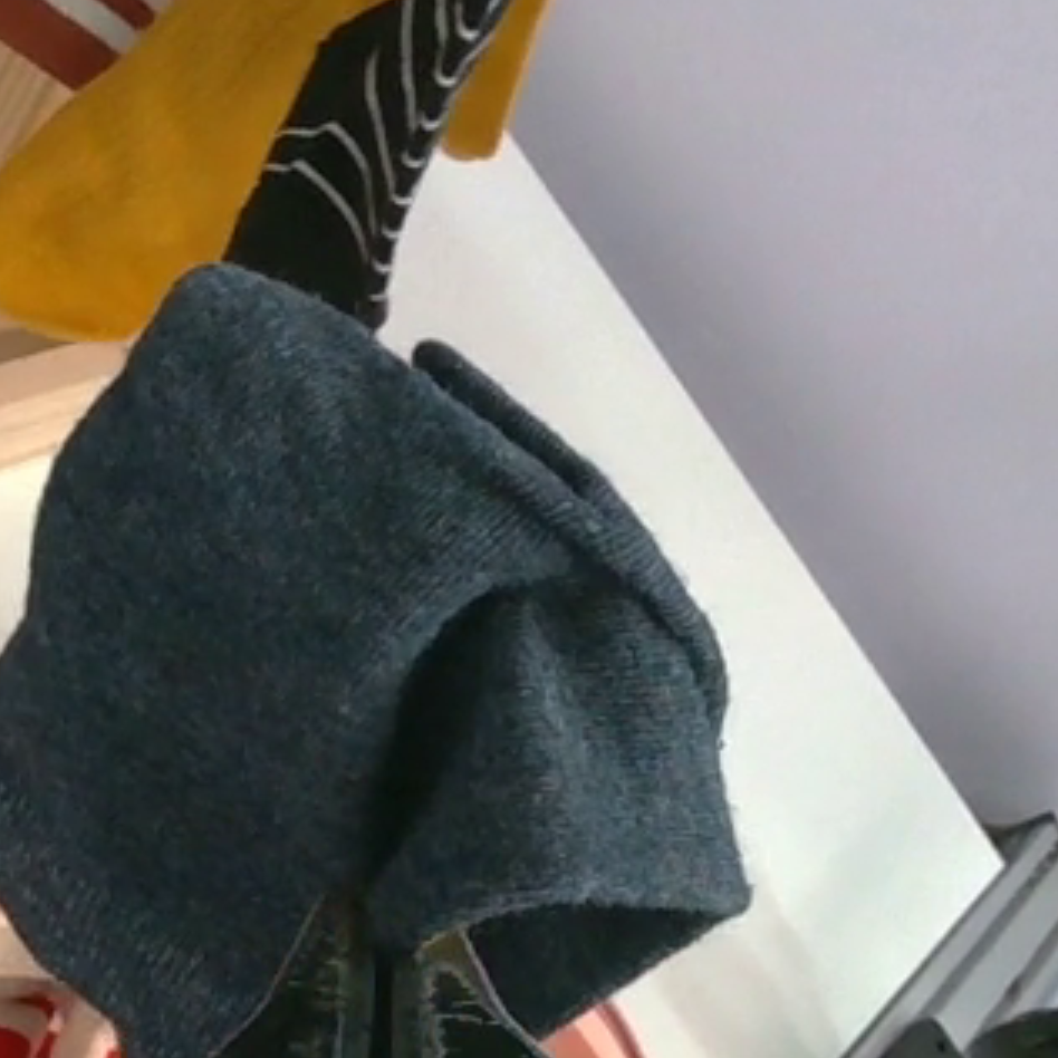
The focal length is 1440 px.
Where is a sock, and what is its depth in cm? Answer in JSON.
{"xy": [390, 724], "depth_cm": 13.3}
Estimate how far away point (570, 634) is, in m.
0.130
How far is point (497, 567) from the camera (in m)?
0.129
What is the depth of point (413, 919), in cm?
12.8
